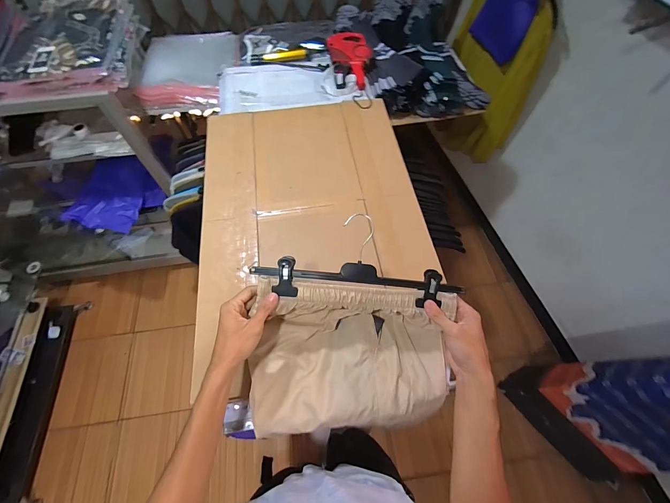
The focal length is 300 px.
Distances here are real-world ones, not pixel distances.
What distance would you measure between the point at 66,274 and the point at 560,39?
102.20 inches

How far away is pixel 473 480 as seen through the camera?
1.286ft

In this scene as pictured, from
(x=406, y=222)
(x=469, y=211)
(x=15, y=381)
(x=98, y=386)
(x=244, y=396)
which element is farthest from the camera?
(x=469, y=211)

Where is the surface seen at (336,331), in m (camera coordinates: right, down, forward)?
(0.003, 0.149, 0.553)

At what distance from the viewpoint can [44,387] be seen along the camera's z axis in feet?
4.31

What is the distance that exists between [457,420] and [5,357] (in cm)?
174.6

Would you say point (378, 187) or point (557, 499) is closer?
point (378, 187)

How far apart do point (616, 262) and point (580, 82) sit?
0.78 m

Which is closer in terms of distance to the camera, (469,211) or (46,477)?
(46,477)

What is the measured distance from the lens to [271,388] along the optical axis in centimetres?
51.4

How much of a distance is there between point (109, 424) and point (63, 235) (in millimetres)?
951

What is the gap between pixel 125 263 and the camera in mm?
1618

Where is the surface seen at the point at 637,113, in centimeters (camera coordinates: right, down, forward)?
(110.2, -50.4, 108.4)

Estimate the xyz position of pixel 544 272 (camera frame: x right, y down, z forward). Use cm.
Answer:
(116.6, 11.8, 165.7)

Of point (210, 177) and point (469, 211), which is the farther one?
point (469, 211)

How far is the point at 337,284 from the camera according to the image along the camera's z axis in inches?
19.08

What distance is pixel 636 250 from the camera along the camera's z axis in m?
1.24

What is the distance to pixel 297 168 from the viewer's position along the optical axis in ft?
2.49

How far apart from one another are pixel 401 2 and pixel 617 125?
3.134 ft

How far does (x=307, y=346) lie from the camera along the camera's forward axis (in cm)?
54.8

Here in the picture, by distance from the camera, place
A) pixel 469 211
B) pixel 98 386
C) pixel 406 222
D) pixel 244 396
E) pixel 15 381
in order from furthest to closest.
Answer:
pixel 469 211
pixel 98 386
pixel 15 381
pixel 406 222
pixel 244 396

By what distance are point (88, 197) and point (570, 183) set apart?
6.914 feet

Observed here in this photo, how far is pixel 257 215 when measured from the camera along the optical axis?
69.3 cm
